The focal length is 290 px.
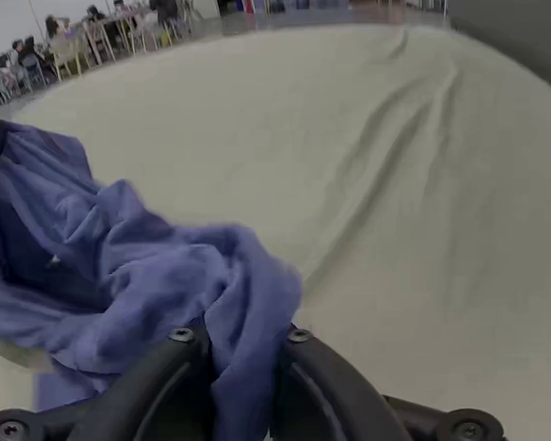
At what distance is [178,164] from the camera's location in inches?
15.08

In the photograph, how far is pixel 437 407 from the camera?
15.7 cm

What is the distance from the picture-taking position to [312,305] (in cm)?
22.6

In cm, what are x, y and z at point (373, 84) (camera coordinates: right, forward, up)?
(19.7, 49.9, 25.7)

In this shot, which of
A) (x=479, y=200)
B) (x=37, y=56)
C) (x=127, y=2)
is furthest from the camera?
(x=127, y=2)

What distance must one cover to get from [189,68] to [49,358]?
81.1 cm

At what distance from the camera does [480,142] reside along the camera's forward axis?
1.134 ft

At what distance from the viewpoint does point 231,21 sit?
15.801 feet

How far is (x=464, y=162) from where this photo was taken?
319mm

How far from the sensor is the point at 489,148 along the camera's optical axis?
33.4 centimetres

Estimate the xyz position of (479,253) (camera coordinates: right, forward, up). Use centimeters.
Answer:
(19.6, 23.3, -3.5)

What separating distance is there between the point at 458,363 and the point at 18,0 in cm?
997.5

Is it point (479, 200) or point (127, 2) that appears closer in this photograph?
point (479, 200)

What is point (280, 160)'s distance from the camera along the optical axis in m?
0.36

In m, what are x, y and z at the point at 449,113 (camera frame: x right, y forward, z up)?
(0.294, 0.403, 0.167)

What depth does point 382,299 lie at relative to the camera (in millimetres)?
221

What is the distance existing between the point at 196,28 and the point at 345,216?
621.4 cm

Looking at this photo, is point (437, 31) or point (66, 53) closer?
point (437, 31)

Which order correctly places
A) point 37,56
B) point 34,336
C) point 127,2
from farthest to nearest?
point 127,2 → point 37,56 → point 34,336

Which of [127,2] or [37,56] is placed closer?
[37,56]

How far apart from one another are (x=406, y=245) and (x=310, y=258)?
0.298 feet

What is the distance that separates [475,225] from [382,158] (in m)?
0.14

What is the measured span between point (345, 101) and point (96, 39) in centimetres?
553.7
